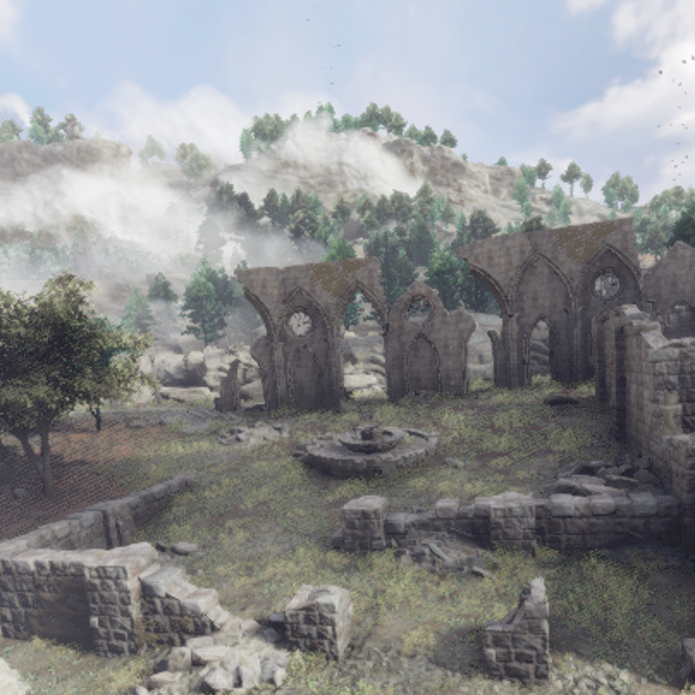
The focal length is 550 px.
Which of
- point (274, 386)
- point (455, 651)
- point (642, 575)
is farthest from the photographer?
point (274, 386)

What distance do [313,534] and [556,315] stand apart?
23843mm

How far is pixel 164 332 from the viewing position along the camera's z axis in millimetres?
80215

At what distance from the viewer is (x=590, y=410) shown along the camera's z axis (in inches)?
1095

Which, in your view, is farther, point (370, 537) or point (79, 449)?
point (79, 449)

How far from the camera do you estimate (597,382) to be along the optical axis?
2853 cm

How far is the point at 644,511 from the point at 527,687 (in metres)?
6.81

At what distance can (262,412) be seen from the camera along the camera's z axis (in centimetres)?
3834

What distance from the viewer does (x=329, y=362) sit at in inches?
1497

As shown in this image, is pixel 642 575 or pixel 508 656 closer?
pixel 508 656

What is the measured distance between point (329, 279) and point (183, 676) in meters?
29.0

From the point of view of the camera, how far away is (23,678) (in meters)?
13.0

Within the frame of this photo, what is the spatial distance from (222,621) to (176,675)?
1.66 m

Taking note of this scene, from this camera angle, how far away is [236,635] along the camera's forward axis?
486 inches

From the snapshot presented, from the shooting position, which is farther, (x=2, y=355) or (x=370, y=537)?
(x=2, y=355)

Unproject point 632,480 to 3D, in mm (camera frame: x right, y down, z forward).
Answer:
(9147, 4331, 16925)

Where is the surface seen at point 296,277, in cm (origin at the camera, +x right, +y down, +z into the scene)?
(-338, -440, 3853)

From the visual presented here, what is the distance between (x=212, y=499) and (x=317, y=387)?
16.3 meters

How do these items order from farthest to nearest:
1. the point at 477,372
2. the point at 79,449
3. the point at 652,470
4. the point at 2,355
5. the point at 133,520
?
the point at 477,372
the point at 79,449
the point at 2,355
the point at 133,520
the point at 652,470

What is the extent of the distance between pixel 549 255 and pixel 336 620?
29.7 meters

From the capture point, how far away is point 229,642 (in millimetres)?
12293

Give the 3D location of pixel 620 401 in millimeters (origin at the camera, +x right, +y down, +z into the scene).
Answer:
(11821, 2455, 23358)

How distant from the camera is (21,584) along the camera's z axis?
14.6m
